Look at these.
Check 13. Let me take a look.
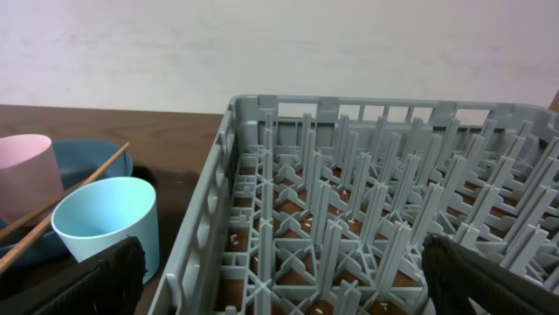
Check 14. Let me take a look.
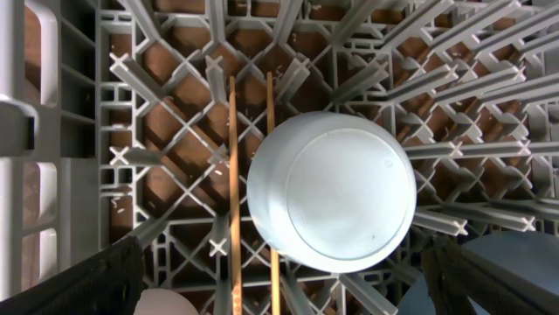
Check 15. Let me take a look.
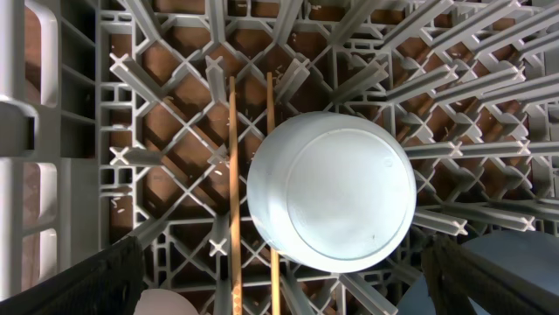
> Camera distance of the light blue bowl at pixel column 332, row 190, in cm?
17.2 centimetres
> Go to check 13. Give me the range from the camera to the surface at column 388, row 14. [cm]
49.8 centimetres
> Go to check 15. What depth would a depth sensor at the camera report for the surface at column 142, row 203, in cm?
24.1 centimetres
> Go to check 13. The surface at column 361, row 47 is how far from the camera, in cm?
52.7 centimetres
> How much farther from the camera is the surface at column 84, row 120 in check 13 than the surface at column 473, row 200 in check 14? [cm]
29.1 centimetres
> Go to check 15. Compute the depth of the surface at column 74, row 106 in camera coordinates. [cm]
20.9 centimetres
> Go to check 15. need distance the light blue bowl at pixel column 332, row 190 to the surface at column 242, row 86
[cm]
13.5 centimetres
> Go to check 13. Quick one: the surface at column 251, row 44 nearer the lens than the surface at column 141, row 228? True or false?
false
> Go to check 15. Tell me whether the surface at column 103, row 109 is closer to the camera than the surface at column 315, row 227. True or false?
false
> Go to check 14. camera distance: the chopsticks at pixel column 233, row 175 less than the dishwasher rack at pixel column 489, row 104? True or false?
true
